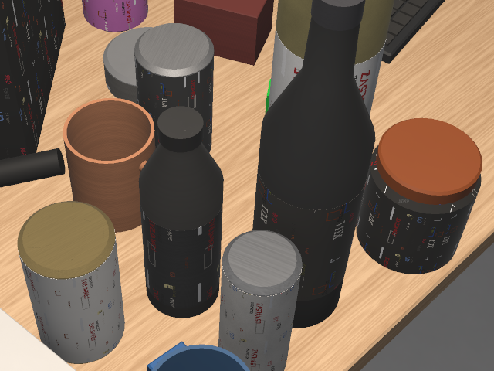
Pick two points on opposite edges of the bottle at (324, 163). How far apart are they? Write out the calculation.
Actual size ≈ 7.3 cm
Endpoints: (258, 157), (368, 167)
Size in the image = sqrt((368 - 258)^2 + (167 - 157)^2) = 110 px
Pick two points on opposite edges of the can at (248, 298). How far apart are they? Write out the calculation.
Actual size ≈ 5.1 cm
Endpoints: (221, 294), (295, 306)
Size in the image = sqrt((295 - 221)^2 + (306 - 294)^2) = 75 px
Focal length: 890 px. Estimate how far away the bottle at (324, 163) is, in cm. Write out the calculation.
Distance = focal length * actual size / size in the image = 890 * 7.3 / 110 = 59.1 cm
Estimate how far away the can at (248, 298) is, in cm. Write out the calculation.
Distance = focal length * actual size / size in the image = 890 * 5.1 / 75 = 60.5 cm
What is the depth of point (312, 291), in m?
0.669
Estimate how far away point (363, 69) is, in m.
0.690
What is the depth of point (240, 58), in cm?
90.2
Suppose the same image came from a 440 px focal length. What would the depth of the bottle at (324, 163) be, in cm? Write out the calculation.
Distance = focal length * actual size / size in the image = 440 * 7.3 / 110 = 29.2 cm
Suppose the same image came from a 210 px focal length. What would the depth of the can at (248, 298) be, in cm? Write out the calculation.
Distance = focal length * actual size / size in the image = 210 * 5.1 / 75 = 14.3 cm
